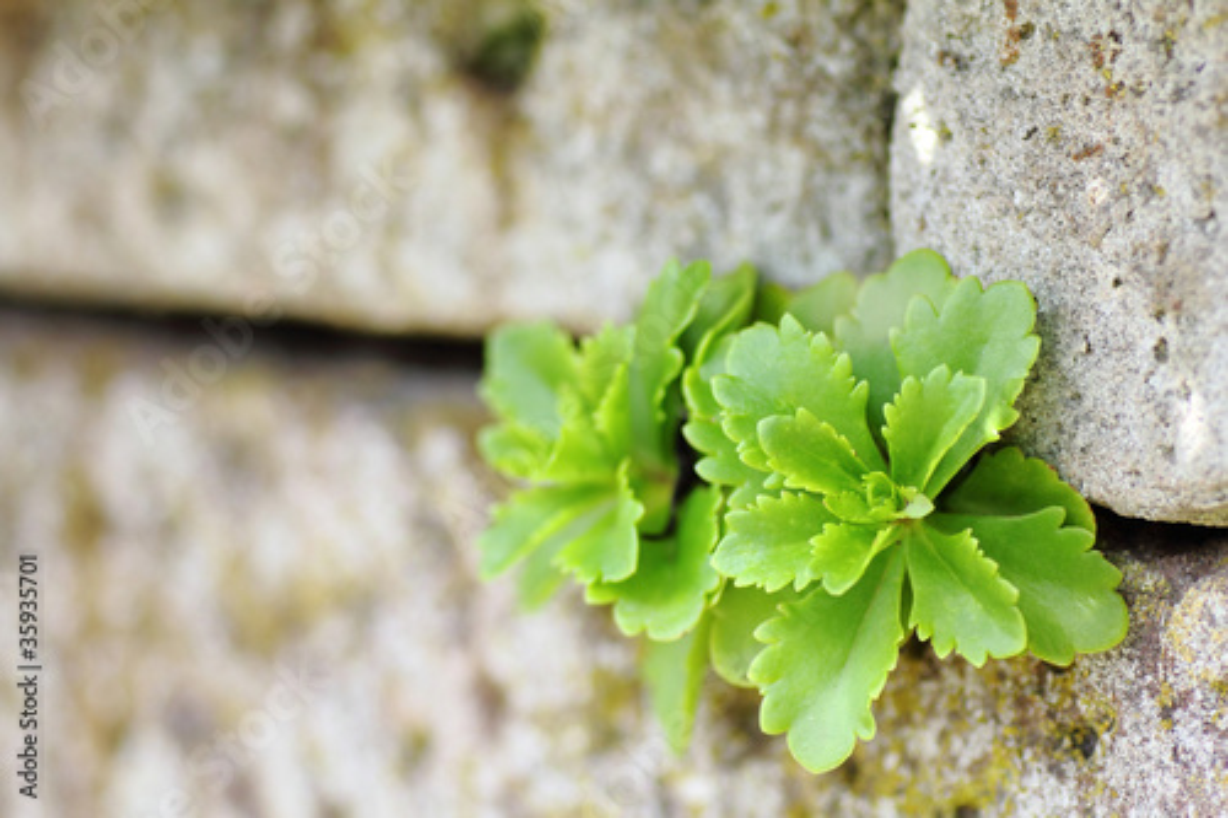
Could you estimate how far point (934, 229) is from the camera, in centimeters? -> 21.7 cm
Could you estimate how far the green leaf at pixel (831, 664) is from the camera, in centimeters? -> 19.7 cm
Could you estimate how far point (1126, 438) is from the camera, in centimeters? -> 19.2 cm
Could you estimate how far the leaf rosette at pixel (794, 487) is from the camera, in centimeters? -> 20.0 cm
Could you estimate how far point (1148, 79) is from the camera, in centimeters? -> 18.9 cm
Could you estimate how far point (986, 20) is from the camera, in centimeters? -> 20.7 cm
